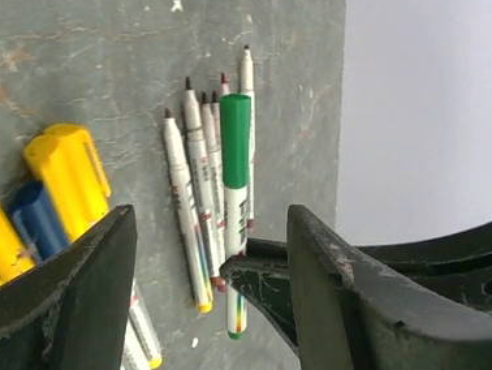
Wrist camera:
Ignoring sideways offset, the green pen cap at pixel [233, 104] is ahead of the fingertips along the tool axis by 5.4 cm.
